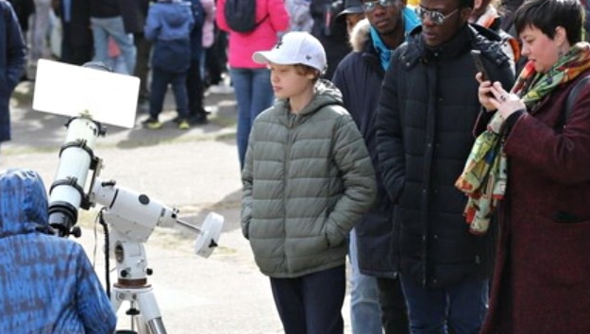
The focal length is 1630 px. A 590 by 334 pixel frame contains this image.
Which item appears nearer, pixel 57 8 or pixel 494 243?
pixel 494 243

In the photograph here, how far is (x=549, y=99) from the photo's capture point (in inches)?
242

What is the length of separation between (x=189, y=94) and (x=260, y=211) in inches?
400

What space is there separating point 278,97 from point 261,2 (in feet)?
22.0

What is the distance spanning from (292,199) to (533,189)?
110 centimetres

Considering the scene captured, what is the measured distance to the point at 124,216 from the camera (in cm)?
625

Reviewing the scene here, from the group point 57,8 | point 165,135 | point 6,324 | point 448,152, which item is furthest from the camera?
point 57,8

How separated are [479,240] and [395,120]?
614mm

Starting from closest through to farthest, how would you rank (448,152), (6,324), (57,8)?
(6,324) → (448,152) → (57,8)

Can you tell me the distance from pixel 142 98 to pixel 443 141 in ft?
39.0

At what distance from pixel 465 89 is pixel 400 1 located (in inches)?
34.0

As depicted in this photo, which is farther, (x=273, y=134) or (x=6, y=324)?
(x=273, y=134)

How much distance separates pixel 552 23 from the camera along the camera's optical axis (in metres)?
6.09

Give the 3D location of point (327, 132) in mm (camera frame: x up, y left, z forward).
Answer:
(142, -132, 6729)

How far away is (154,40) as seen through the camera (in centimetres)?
1597

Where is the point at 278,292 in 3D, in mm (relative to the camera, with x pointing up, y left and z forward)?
(-527, 68, 6873)

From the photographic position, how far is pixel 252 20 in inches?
530

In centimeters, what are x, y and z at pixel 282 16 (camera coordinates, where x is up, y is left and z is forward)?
(125, 10, 1357)

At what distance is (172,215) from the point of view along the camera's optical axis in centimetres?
636

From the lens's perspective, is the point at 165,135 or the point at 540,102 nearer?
the point at 540,102

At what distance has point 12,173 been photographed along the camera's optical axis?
557cm

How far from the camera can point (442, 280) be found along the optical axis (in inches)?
261

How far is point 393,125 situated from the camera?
6806 mm
